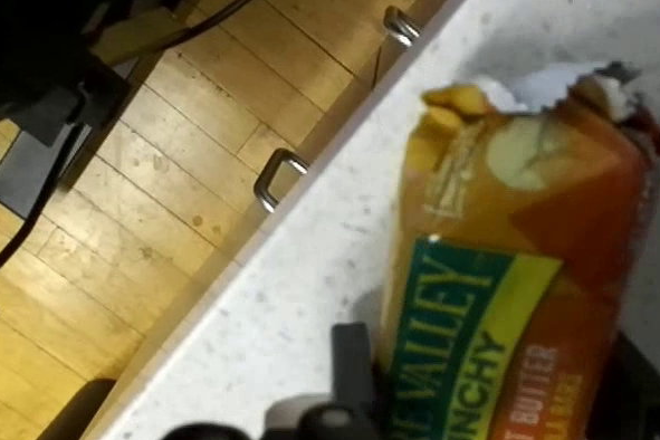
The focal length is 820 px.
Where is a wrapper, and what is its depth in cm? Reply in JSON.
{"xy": [533, 150], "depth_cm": 13.1}
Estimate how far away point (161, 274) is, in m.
1.133
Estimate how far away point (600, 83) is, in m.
0.137
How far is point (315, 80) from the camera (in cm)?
102.0
